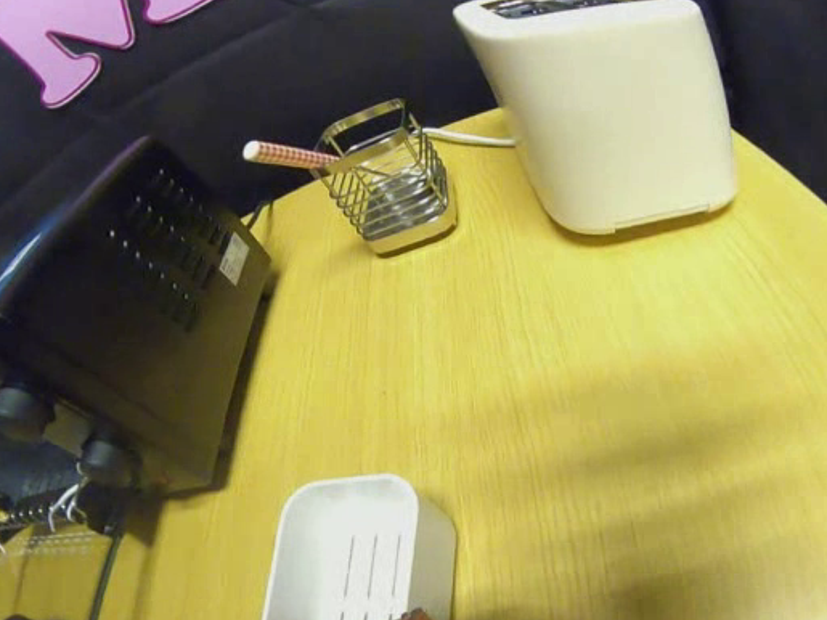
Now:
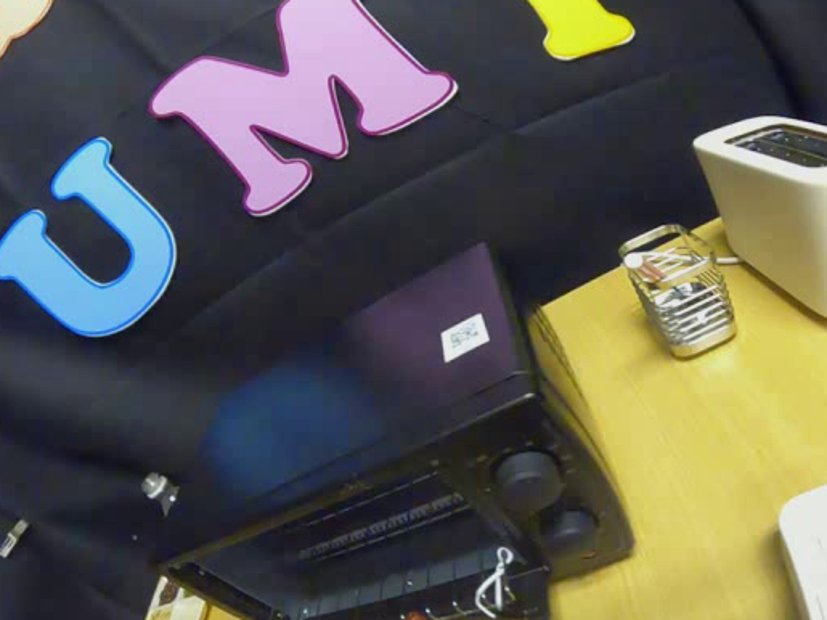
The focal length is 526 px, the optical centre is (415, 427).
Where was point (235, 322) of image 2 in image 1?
[36, 206]
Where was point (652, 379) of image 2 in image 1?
[341, 278]
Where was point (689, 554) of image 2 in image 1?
[267, 494]
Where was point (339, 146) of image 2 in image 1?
[126, 38]
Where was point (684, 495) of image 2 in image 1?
[290, 425]
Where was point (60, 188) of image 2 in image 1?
out of view
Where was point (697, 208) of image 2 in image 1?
hidden
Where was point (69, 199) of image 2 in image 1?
out of view
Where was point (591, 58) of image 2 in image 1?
out of view
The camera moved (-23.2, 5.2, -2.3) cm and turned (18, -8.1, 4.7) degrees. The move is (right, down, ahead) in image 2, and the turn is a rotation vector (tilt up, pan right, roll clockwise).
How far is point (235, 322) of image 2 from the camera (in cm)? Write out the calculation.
In image 1: (36, 206)
Lens distortion: too large to triangulate
Depth by eye ≈ 77.2 cm
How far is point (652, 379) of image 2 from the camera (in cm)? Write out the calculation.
In image 1: (341, 278)
Lens distortion: too large to triangulate
Depth by eye ≈ 46.7 cm
